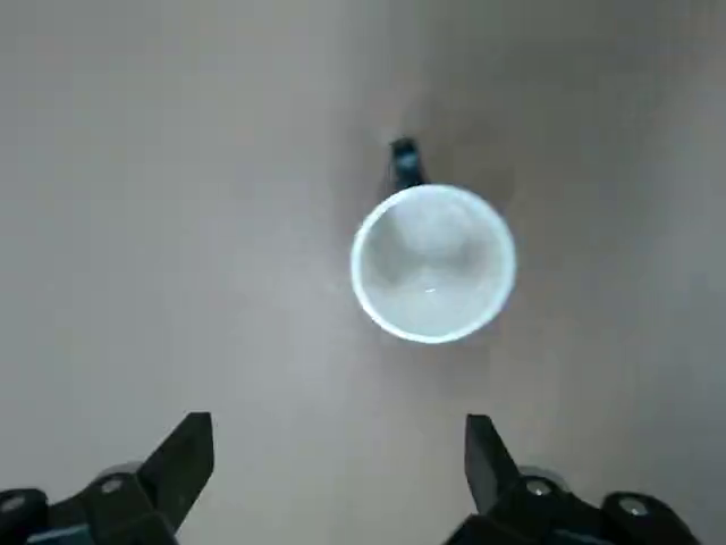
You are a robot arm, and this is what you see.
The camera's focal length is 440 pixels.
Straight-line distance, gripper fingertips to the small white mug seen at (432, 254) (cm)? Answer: 21
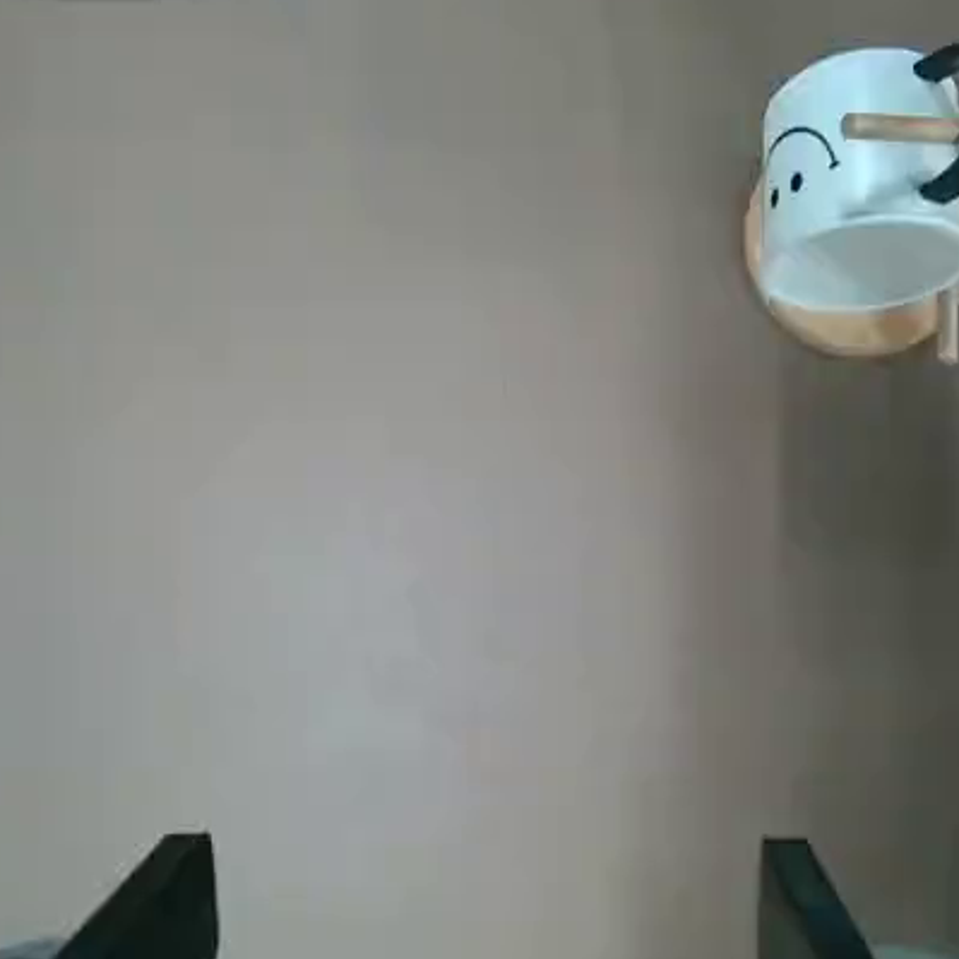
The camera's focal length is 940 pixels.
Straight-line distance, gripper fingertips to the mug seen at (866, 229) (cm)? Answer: 35
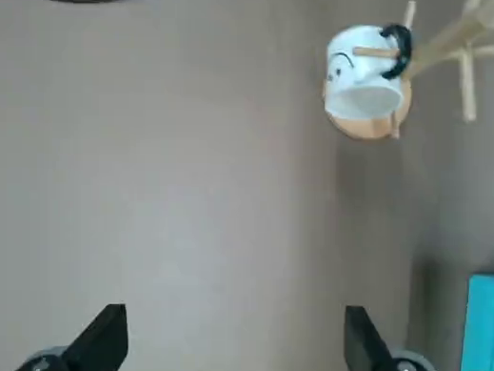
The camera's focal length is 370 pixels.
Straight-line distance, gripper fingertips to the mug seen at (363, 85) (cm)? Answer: 36
